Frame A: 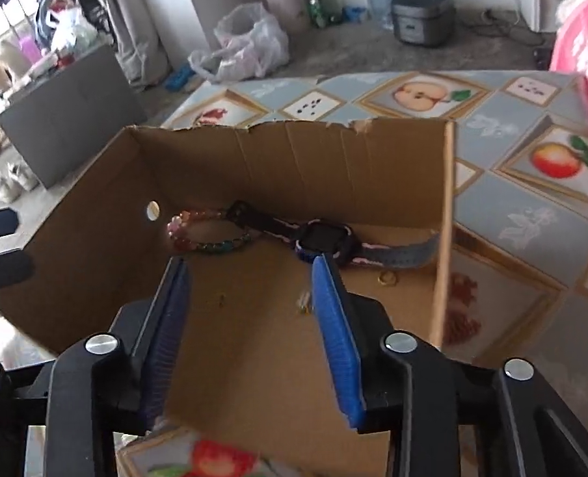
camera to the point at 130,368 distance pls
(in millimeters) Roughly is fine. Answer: Approximately 75 mm
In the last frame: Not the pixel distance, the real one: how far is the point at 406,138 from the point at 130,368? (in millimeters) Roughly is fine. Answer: Approximately 245 mm
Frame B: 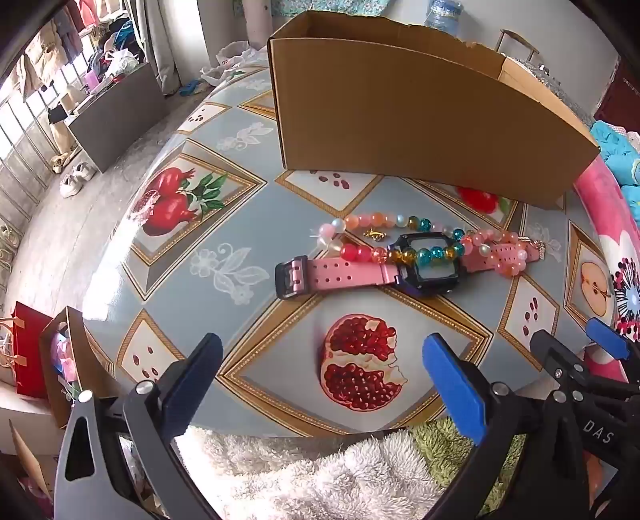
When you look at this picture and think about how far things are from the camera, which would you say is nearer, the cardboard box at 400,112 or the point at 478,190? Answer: The cardboard box at 400,112
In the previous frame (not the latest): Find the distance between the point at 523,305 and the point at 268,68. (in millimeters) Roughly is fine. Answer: Approximately 1532 mm
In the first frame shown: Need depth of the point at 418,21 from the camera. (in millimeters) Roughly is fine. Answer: Approximately 1348 mm
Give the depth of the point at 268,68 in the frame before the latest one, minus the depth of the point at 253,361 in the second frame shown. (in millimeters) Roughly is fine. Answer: 1429 mm
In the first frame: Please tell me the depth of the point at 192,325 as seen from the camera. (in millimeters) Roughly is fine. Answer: Approximately 326 mm
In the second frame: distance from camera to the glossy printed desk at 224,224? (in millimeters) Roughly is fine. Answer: Approximately 170 mm
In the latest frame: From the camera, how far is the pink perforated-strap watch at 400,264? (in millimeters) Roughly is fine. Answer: Approximately 149 mm
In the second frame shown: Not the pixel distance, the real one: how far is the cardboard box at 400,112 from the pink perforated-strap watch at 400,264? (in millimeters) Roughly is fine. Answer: Approximately 101 mm
